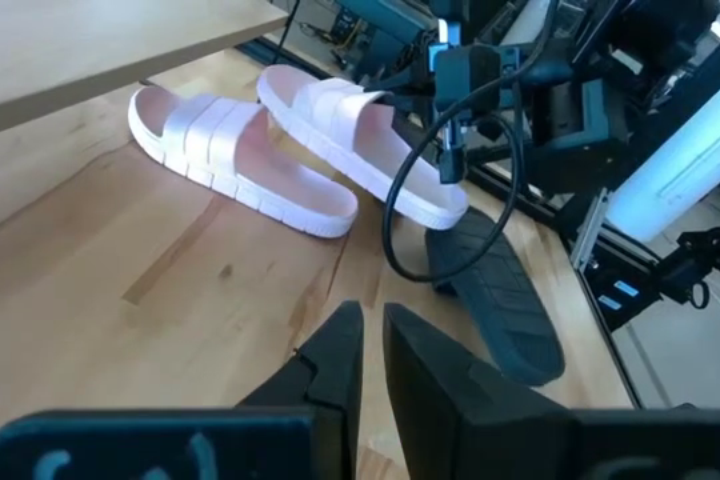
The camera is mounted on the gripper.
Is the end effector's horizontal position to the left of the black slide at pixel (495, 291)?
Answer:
Yes
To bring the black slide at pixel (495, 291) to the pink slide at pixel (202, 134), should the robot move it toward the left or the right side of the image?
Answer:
left
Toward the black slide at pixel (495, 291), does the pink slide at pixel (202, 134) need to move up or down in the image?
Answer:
down
